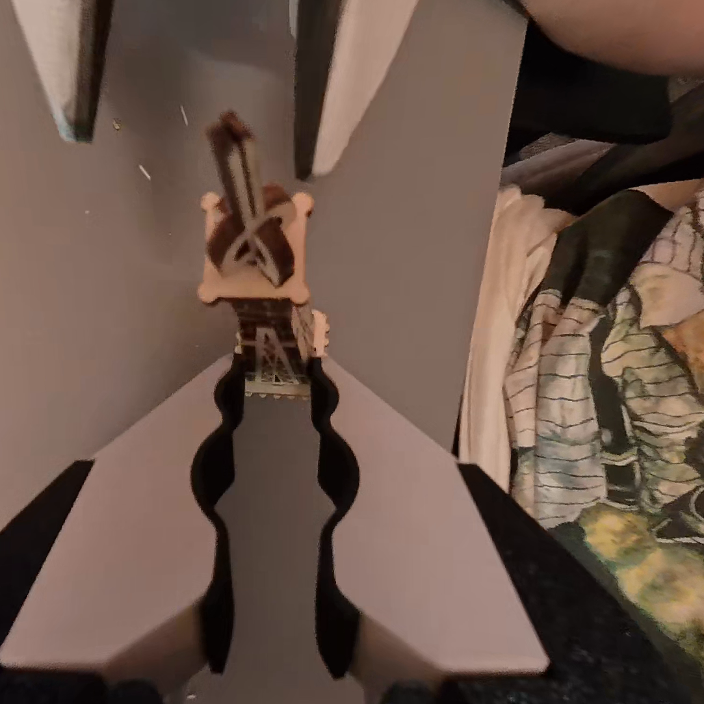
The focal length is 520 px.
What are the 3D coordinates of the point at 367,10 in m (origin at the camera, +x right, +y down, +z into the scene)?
(0.001, -0.044, 0.076)

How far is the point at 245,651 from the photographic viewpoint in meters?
0.186

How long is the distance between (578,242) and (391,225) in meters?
0.171

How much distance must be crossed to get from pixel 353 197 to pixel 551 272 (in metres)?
0.170

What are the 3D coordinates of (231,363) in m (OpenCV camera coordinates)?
(-0.031, 0.004, 0.126)

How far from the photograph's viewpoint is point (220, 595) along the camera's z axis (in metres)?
0.067

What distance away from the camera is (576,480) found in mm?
309

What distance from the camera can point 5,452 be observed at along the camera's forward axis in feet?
0.489

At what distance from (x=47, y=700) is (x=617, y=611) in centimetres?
7.3

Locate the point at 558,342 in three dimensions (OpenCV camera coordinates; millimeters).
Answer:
(111, -2, 317)

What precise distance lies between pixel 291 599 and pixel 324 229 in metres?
0.151

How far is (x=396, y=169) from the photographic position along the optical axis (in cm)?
24.6

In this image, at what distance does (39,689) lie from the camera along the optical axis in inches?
2.02

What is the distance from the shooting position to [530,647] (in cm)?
6.6

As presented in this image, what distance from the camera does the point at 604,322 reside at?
1.011ft

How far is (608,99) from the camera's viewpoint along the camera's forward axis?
1.290 ft
